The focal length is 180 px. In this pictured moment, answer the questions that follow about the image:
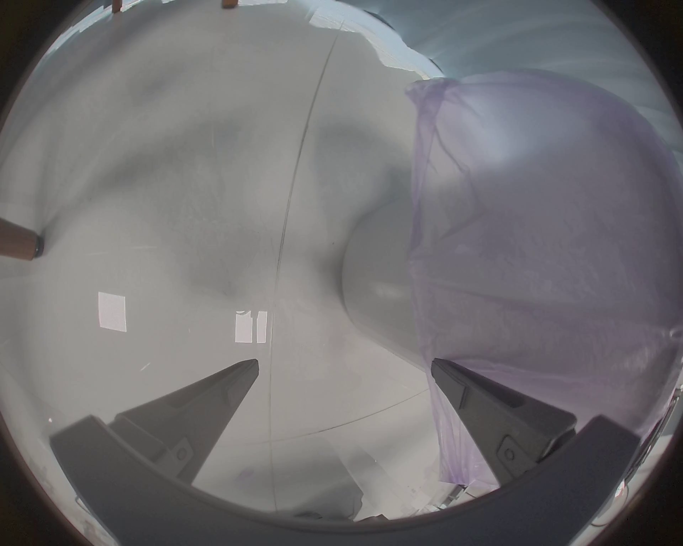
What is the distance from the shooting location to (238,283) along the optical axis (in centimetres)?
15.1

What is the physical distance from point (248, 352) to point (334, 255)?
0.434 feet

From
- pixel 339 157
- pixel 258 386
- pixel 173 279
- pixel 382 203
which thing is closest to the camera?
pixel 173 279

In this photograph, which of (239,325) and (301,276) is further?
(301,276)

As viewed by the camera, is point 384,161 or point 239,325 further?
point 384,161

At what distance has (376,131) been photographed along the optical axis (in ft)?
0.735

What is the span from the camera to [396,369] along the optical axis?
0.260 meters

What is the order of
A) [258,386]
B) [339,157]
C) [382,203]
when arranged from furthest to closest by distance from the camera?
[382,203] > [339,157] > [258,386]

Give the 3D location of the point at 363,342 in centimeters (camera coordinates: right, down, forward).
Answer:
(2.8, 8.7, 22.5)

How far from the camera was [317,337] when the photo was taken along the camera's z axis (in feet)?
0.633

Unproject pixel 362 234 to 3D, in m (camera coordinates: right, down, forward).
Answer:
(0.022, -0.042, 0.195)

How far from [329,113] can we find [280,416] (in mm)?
364

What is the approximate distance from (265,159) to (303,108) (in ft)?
0.285

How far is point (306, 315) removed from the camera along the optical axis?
18.6 centimetres

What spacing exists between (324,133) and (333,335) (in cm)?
23.5

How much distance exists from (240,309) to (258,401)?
10.3cm

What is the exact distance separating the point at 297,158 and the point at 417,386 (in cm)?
40.0

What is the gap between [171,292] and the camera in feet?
0.395

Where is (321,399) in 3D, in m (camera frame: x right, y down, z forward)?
(-0.024, 0.154, 0.197)

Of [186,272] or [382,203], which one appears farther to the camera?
[382,203]

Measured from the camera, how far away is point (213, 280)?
0.140 m

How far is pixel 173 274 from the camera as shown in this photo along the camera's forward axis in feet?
0.397

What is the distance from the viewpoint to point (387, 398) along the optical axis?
0.257 metres
